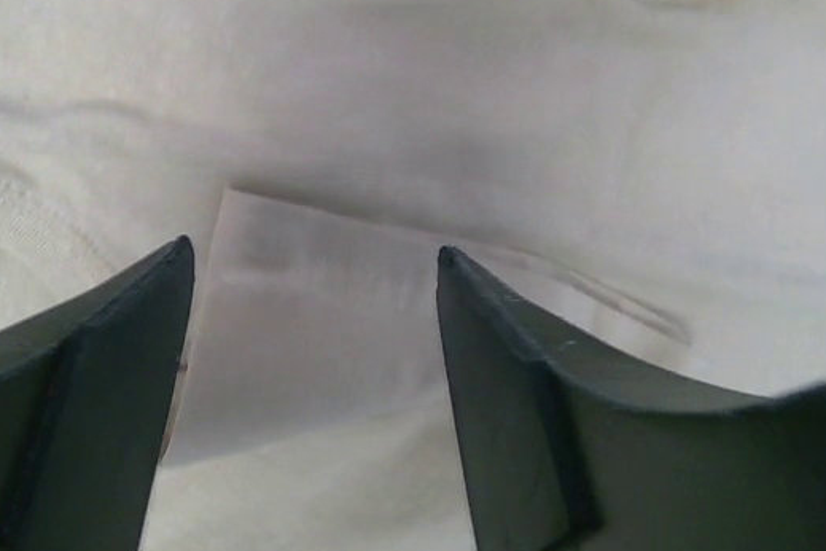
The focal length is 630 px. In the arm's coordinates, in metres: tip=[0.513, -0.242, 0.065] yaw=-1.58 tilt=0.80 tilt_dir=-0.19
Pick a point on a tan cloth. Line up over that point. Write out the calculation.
Tan cloth: pixel (242, 24)
Going straight down, the gripper lands at: (292, 225)
Error right in the image: about -0.016 m
Error up in the image: about 0.061 m
Image right, in the arm's axes = (cos(yaw), sin(yaw)) = (cos(-1.58), sin(-1.58)) = (-0.009, -1.000)
Image up, in the arm's axes = (-sin(yaw), cos(yaw)) = (1.000, -0.009)
Move = error right * image right + error up * image up = -0.016 * (-0.009, -1.000) + 0.061 * (1.000, -0.009) = (0.061, 0.015) m
Target = tip + move = (0.513, -0.242) + (0.061, 0.015) = (0.574, -0.227) m
Length of the move = sqrt(0.061^2 + 0.015^2) = 0.063 m
Lined up before moving (within 0.02 m)? 0.063 >= 0.02, so no
